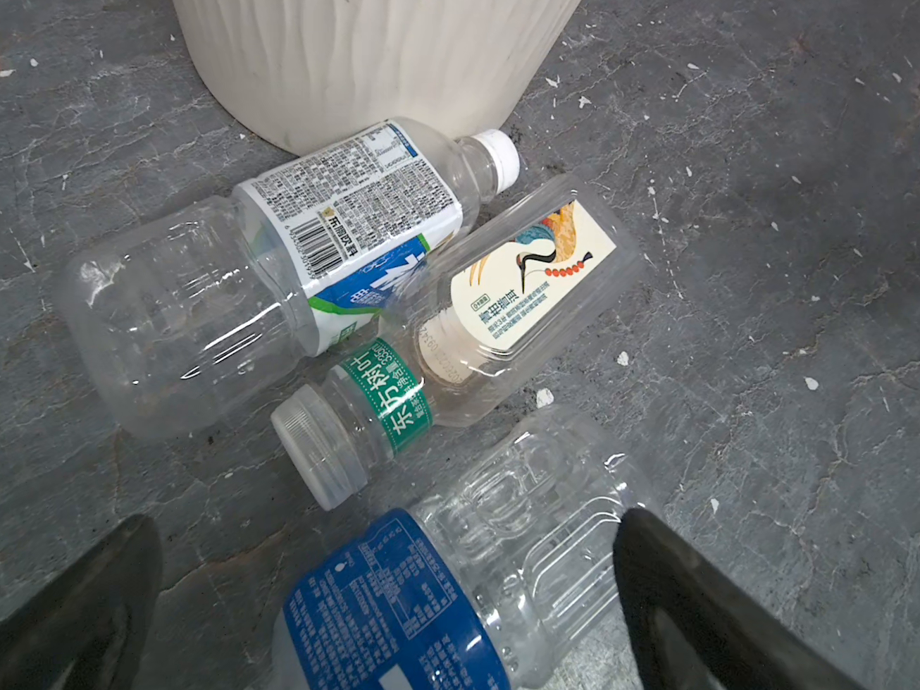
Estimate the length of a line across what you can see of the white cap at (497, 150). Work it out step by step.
Real size: about 2.7 cm
Edges: (488, 130), (512, 184)
Size in the image = sqrt((512 - 488)^2 + (184 - 130)^2) = 59 px
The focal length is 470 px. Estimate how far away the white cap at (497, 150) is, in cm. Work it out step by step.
Distance = focal length * real size / size in the image = 470 * 2.7 / 59 = 21.5 cm
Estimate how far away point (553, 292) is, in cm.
18.4
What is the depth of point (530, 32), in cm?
20.5
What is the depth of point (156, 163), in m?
0.25
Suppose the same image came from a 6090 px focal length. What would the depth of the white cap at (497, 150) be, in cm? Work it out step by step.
Distance = focal length * real size / size in the image = 6090 * 2.7 / 59 = 278.7 cm
